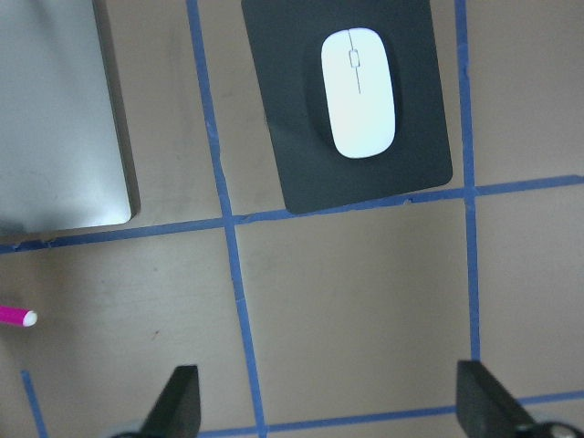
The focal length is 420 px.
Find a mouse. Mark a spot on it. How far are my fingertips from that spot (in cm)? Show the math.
Where the fingertips would meet: pixel (325, 372), depth ≈ 16.0 cm
Mouse: pixel (353, 57), depth ≈ 36.4 cm
Ahead = object depth - fingertip depth = 36.4 - 16.0 = 20.4 cm
Right of the fingertips ≈ 4.0 cm
Down from the fingertips ≈ -19.8 cm
Straight-line distance = sqrt(ahead^2 + right^2 + down^2) = sqrt(20.4^2 + 4.0^2 + (-19.8)^2) = 28.7 cm
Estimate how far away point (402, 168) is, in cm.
40.5
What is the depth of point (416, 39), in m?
0.381
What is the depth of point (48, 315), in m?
0.437
